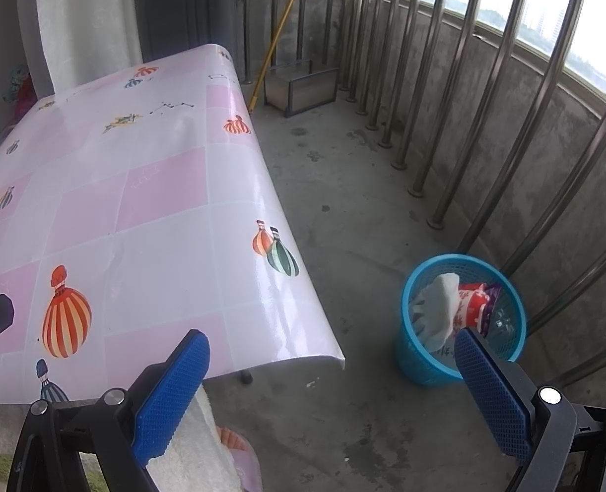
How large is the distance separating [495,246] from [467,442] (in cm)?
53.4

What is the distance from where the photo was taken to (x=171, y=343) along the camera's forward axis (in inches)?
6.59

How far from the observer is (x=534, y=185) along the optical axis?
56.5 centimetres

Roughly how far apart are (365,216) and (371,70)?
72.6 cm

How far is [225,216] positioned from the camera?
0.233 meters

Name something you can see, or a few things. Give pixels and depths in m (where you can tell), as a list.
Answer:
- red-and-white wrapper [474, 308]: 0.410 m
- blue mesh trash basket [412, 360]
- yellow broom handle [280, 27]: 1.101 m

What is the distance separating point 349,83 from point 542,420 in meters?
1.575

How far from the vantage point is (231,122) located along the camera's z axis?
0.339 meters

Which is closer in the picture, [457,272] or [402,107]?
[457,272]

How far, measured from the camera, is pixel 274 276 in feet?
0.669

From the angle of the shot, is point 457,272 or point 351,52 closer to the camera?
point 457,272

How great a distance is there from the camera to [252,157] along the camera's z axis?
29.9 cm

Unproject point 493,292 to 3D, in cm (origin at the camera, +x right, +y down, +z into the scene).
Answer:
(32.6, 8.1, 45.0)

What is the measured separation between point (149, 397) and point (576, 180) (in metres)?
0.589

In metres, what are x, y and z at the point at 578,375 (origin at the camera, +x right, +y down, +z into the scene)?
(0.563, 0.274, 0.393)

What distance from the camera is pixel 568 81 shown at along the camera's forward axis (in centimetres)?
38.1

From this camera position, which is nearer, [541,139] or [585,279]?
[585,279]

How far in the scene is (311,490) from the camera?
1.453 feet
